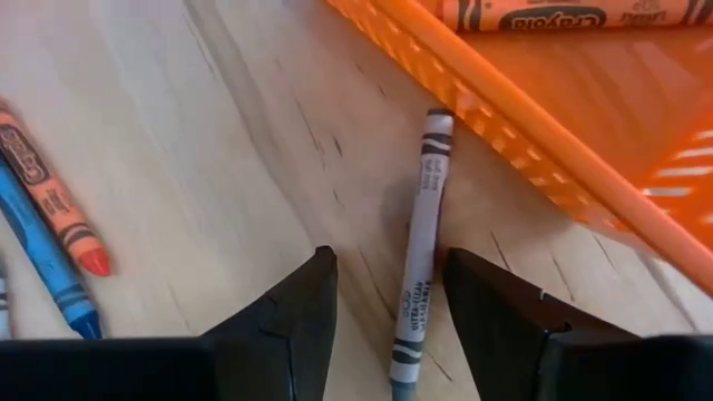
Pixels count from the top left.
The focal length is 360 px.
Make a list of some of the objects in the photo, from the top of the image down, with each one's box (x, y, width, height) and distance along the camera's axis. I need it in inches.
1. orange plastic basket: [326, 0, 387, 295], 4.0 in
2. orange crayon: [0, 98, 110, 178], 4.9 in
3. white crayon: [390, 109, 65, 292], 4.1 in
4. blue crayon: [0, 156, 101, 183], 4.9 in

